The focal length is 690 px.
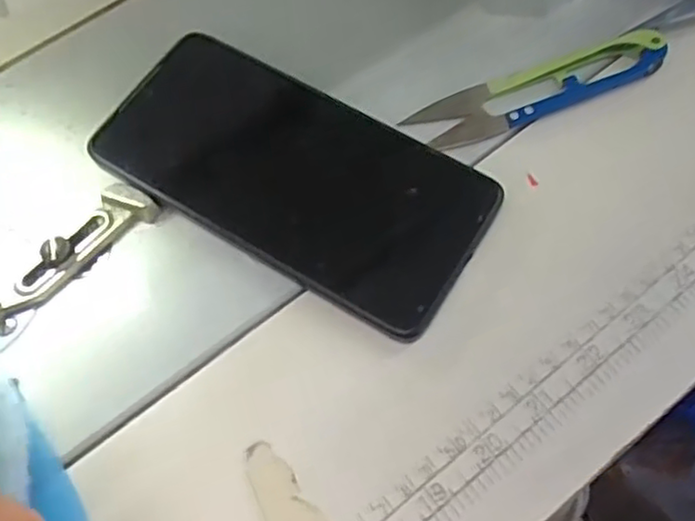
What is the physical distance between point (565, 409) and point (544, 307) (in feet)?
0.132

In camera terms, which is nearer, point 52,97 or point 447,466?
point 447,466

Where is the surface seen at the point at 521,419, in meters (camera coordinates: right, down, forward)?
(0.063, 0.058, 0.247)

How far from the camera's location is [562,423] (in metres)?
0.245

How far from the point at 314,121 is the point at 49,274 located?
12.4 cm

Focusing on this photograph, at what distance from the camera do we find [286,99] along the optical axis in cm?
30.2

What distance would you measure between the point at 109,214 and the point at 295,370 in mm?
103

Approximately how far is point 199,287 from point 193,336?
0.021m

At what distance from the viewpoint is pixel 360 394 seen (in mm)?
256

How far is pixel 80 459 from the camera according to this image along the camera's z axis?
257 millimetres

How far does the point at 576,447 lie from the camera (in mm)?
240

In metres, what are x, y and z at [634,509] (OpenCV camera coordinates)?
(0.304, 0.264, 0.714)

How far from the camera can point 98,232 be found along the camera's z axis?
28.7 centimetres

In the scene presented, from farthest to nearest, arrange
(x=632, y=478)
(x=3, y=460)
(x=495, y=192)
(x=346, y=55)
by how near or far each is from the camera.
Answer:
(x=632, y=478) > (x=346, y=55) > (x=495, y=192) > (x=3, y=460)

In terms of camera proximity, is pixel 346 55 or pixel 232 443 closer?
pixel 232 443

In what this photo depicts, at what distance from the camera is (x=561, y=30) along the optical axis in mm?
312

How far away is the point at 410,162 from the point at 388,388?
3.63 inches

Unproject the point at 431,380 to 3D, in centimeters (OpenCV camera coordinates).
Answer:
(3.1, 4.5, 25.6)

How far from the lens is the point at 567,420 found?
24.5 centimetres

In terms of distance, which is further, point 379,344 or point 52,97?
point 52,97

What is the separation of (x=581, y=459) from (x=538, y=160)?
123 mm

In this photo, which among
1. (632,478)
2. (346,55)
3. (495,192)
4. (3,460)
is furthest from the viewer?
(632,478)

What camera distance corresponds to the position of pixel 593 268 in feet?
0.888
